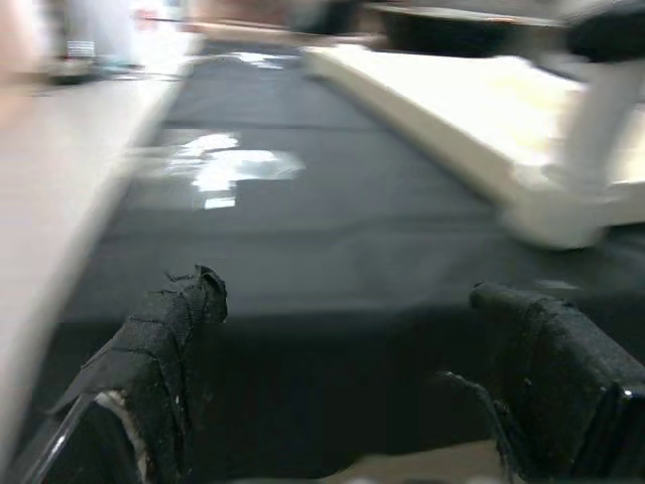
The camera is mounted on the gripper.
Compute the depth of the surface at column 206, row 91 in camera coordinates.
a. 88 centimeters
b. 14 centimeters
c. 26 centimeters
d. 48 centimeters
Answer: d.
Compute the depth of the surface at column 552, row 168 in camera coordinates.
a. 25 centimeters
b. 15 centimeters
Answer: a.
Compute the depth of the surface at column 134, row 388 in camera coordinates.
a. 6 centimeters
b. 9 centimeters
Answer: a.
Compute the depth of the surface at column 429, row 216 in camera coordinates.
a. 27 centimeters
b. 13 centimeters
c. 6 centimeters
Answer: a.
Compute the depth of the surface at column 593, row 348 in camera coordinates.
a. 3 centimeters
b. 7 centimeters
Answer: b.
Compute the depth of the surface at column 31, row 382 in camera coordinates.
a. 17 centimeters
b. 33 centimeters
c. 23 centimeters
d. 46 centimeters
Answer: a.
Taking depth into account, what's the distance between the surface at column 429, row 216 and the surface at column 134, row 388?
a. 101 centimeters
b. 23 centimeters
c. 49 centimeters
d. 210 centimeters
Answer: b.
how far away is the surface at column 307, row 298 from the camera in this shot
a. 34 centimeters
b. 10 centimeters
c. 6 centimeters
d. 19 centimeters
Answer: d.
